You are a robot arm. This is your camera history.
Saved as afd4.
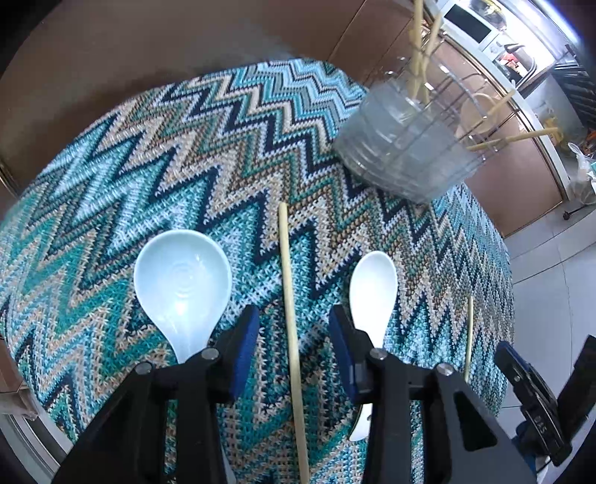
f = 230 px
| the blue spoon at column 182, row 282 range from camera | 4.0 inches |
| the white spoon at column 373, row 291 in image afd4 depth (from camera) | 5.8 inches |
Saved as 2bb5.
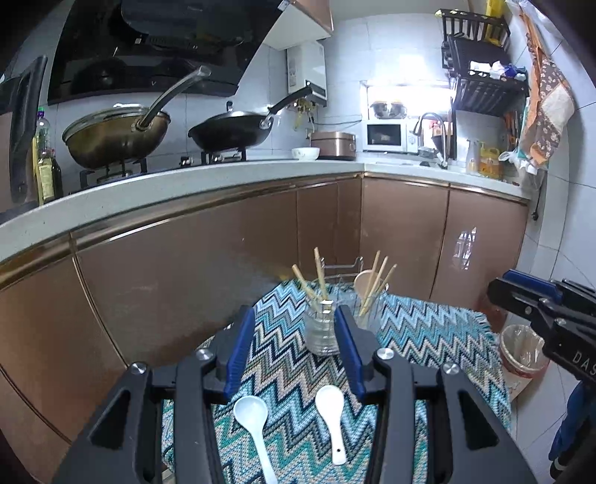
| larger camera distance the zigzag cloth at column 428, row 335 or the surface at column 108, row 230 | the zigzag cloth at column 428, row 335 |
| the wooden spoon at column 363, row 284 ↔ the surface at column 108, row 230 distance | 17.1 inches |
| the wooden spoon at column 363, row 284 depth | 15.7 inches |
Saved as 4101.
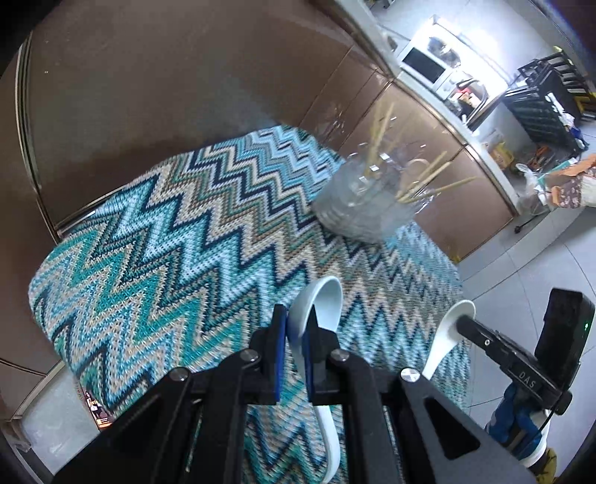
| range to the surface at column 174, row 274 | 7.0 inches |
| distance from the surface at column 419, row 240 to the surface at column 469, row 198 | 27.9 inches |
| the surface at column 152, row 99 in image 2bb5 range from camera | 25.6 inches |
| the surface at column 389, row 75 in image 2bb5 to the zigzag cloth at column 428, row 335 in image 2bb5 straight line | 67.7 inches |
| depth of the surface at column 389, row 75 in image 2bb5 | 47.7 inches |
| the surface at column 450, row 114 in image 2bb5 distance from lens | 41.4 inches |
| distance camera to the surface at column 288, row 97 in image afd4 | 8.9 inches |
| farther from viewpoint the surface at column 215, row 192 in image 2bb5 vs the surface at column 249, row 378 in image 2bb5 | the surface at column 215, row 192 in image 2bb5 |
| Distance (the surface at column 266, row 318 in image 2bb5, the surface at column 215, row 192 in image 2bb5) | 11.7 inches |
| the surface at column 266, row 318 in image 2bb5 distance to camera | 20.0 inches |
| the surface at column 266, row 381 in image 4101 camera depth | 2.7 inches |
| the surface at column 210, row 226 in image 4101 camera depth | 8.8 inches |
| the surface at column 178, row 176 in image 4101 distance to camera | 9.2 inches |
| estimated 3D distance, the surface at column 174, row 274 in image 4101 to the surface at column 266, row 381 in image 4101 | 5.8 inches |
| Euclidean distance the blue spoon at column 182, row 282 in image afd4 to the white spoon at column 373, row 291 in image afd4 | 4.6 inches |
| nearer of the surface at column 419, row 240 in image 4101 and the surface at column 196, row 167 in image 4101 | the surface at column 196, row 167 in image 4101 |
